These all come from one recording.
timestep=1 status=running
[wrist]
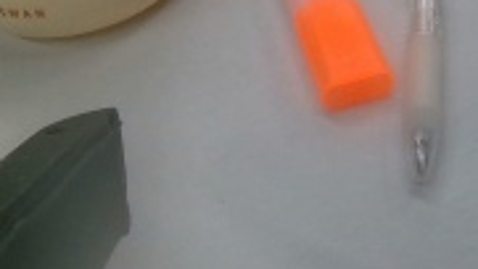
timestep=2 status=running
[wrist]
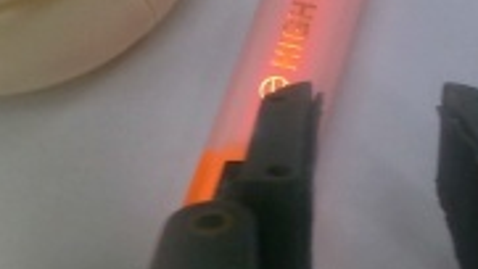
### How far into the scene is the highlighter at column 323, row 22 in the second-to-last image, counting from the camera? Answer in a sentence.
The highlighter at column 323, row 22 in the second-to-last image appears at a camera distance of 19 cm.

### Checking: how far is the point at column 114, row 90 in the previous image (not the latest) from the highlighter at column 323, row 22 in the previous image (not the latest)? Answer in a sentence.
The estimated distance from the highlighter at column 323, row 22 in the previous image (not the latest) to the point at column 114, row 90 in the previous image (not the latest) is 8 cm.

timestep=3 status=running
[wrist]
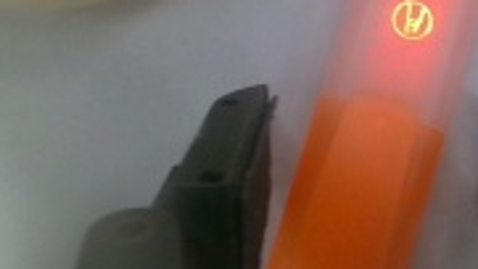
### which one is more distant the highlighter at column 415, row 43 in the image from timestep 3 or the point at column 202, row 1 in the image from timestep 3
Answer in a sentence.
Ranking the highlighter at column 415, row 43 in the image from timestep 3 and the point at column 202, row 1 in the image from timestep 3 by depth, the farther comes out as the point at column 202, row 1 in the image from timestep 3.

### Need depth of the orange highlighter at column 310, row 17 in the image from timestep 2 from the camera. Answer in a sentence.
The estimated depth of the orange highlighter at column 310, row 17 in the image from timestep 2 from the camera is 14 cm.

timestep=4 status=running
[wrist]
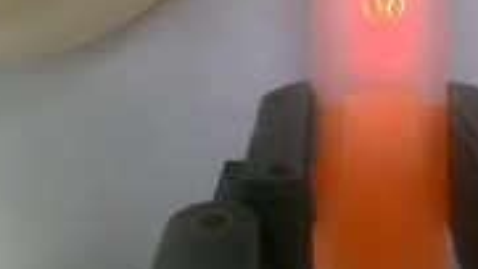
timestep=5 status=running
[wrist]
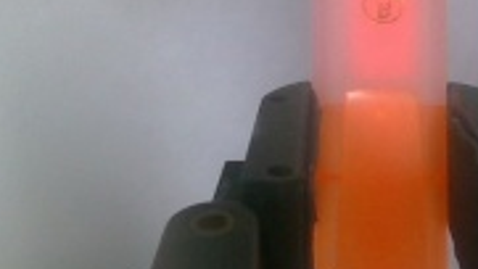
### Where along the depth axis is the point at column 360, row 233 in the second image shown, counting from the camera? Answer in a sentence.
In camera coordinates, the point at column 360, row 233 in the second image shown has a depth of 13 cm.

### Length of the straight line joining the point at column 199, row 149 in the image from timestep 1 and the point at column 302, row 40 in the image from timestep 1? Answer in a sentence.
The estimated distance from the point at column 302, row 40 in the image from timestep 1 to the point at column 199, row 149 in the image from timestep 1 is 5 cm.

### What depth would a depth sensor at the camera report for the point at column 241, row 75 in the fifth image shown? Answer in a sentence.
From where the picture was taken, the point at column 241, row 75 in the fifth image shown is about 17 cm away.

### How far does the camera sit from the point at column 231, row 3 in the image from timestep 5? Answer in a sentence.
The point at column 231, row 3 in the image from timestep 5 sits 18 cm from the camera.

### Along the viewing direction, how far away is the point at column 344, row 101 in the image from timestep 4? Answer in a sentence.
The camera is separated from the point at column 344, row 101 in the image from timestep 4 by 8 cm.

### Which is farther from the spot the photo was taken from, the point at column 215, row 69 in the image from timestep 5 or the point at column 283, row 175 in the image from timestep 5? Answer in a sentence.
In terms of distance to the camera, between the point at column 215, row 69 in the image from timestep 5 and the point at column 283, row 175 in the image from timestep 5 the larger belongs to the point at column 215, row 69 in the image from timestep 5.

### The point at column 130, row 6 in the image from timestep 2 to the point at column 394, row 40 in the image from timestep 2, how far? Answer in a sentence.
Measured point to point, the point at column 130, row 6 in the image from timestep 2 and the point at column 394, row 40 in the image from timestep 2 are 7 cm apart.

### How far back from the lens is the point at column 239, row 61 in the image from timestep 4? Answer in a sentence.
In camera coordinates, the point at column 239, row 61 in the image from timestep 4 has a depth of 13 cm.

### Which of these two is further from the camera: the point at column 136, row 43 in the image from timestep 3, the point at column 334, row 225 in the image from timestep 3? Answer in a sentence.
Measured from the camera, the farther of the point at column 136, row 43 in the image from timestep 3 and the point at column 334, row 225 in the image from timestep 3 is the point at column 136, row 43 in the image from timestep 3.

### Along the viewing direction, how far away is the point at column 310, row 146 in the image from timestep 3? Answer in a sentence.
From the lens, the point at column 310, row 146 in the image from timestep 3 is about 10 cm away.

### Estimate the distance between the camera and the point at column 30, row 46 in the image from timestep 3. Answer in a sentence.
From the lens, the point at column 30, row 46 in the image from timestep 3 is about 13 cm away.

